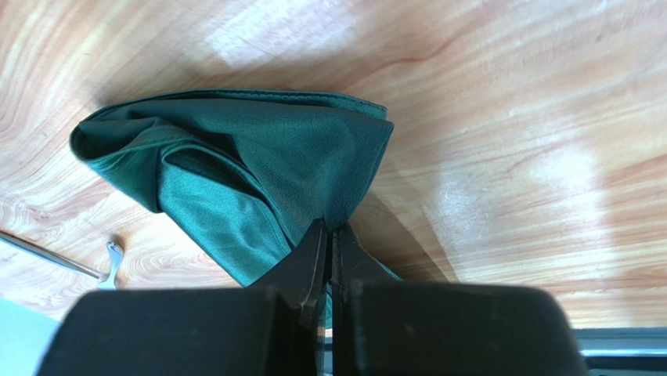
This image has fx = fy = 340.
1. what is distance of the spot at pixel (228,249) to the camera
22 cm
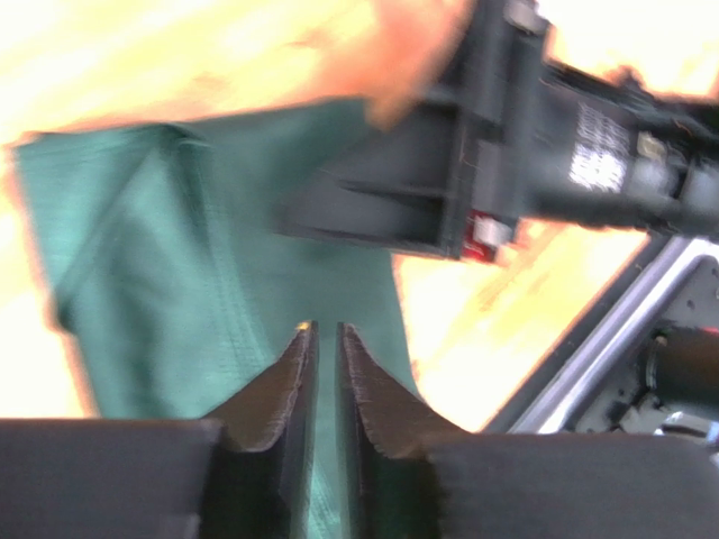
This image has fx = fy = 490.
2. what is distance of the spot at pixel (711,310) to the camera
41 cm
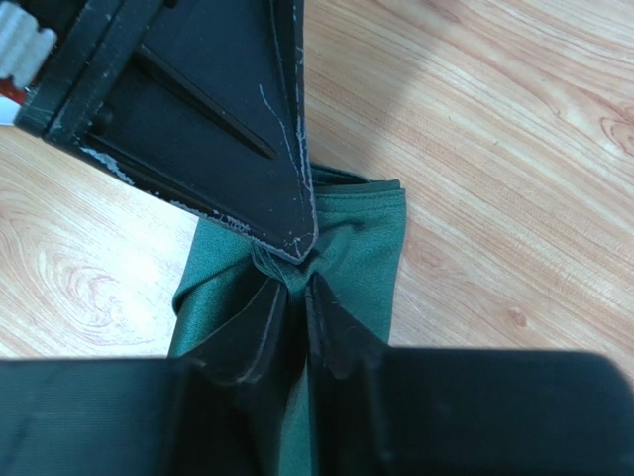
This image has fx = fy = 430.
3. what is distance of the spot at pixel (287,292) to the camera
13 cm
